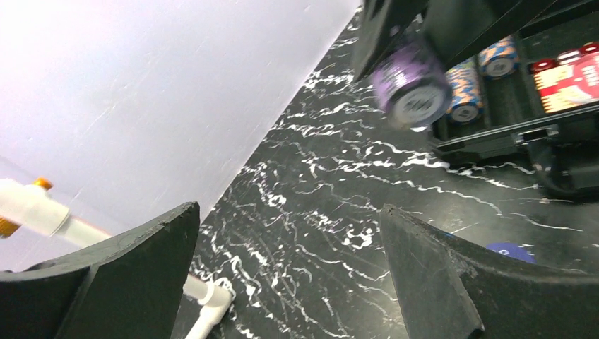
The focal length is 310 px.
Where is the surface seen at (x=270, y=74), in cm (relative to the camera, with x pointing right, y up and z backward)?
(-5.3, 22.6, -70.6)

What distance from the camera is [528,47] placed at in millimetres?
397

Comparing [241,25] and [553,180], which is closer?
[553,180]

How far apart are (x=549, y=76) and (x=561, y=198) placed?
5.47 inches

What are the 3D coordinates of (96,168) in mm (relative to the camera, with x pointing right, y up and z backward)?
(-356, 7, -545)

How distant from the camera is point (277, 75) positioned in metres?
0.715

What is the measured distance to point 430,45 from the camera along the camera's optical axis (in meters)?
0.198

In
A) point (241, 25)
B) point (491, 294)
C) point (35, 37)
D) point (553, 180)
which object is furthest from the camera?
point (241, 25)

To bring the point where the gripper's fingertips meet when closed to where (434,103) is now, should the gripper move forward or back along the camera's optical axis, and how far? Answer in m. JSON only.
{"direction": "forward", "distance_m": 0.020}

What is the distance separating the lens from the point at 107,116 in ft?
1.770

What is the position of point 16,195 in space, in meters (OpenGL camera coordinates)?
(-0.271, -0.023, -0.294)

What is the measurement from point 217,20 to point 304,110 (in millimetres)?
255

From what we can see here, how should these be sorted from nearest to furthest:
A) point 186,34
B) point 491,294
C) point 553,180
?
point 491,294 < point 553,180 < point 186,34

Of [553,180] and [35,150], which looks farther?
[35,150]

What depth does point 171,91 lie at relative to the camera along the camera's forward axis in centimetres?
59.2

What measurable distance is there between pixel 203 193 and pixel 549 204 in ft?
1.906

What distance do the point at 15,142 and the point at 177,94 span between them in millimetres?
266

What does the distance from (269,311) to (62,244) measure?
0.403m

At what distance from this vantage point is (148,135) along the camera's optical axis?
0.584 meters

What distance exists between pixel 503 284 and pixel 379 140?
17.15 inches

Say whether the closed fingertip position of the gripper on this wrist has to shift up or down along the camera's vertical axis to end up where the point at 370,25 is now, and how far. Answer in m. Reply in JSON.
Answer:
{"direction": "up", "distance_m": 0.103}

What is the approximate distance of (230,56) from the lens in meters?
0.645

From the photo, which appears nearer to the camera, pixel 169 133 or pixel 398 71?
pixel 398 71

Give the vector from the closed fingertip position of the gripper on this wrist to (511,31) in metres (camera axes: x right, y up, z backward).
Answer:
(0.123, 0.096, -0.019)

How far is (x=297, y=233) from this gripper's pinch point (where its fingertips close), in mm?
335

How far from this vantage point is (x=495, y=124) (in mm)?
359

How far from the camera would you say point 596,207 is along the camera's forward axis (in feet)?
0.883
